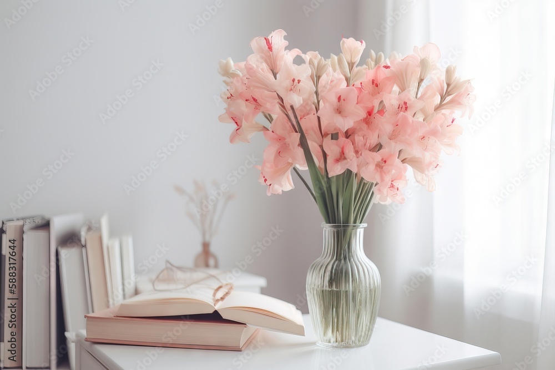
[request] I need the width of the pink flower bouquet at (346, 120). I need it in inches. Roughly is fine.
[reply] 14 in
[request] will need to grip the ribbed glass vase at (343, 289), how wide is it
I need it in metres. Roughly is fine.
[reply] I'd say 0.12 m.
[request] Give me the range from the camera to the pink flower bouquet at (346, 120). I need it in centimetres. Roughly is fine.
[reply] About 109 cm from the camera.
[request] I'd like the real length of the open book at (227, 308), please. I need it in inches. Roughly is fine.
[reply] I make the open book at (227, 308) about 11 in.
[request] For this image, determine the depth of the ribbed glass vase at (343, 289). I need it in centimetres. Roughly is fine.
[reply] Estimated at 115 cm.
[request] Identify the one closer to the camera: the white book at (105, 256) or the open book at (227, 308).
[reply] The open book is nearer.
